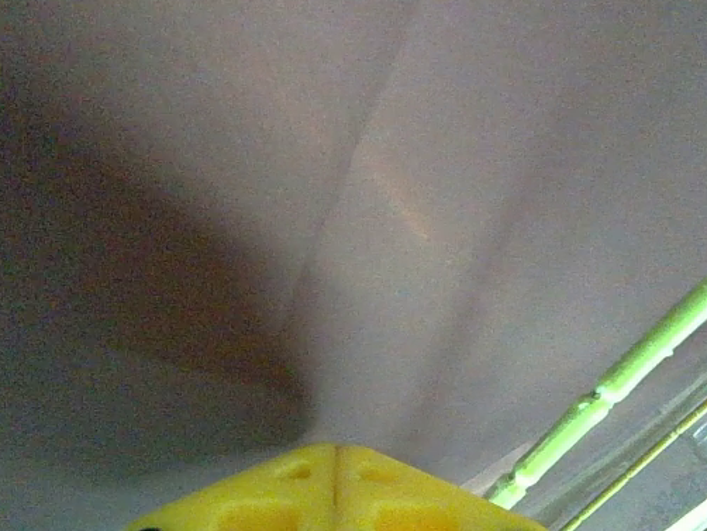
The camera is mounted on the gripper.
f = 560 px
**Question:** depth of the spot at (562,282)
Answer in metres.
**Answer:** ~0.117 metres

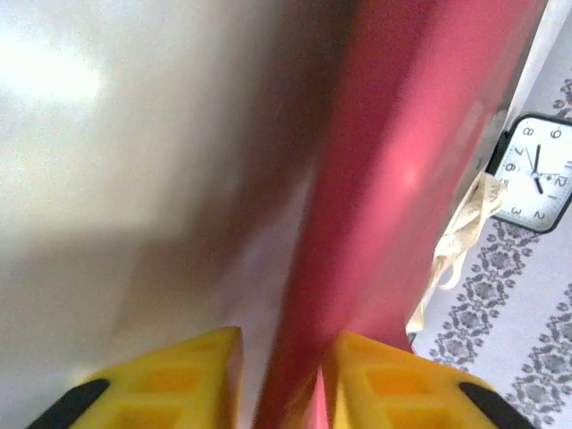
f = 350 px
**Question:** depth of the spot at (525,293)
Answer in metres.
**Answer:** ~0.578 metres

